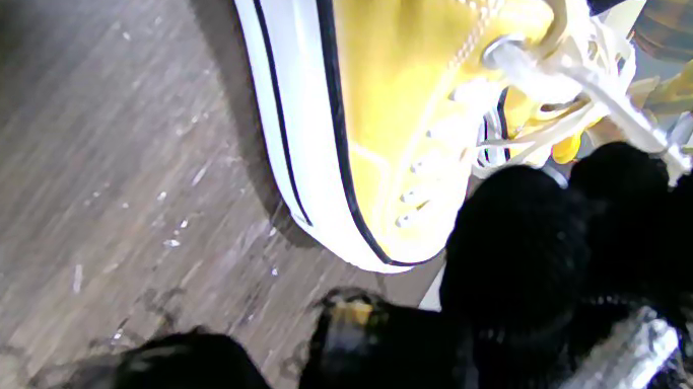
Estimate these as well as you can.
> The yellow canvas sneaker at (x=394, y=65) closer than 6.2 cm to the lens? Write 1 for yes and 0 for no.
0
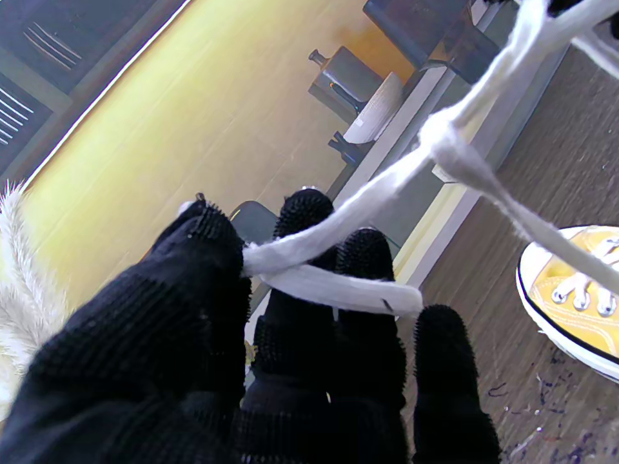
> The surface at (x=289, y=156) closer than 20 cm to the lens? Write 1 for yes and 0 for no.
0
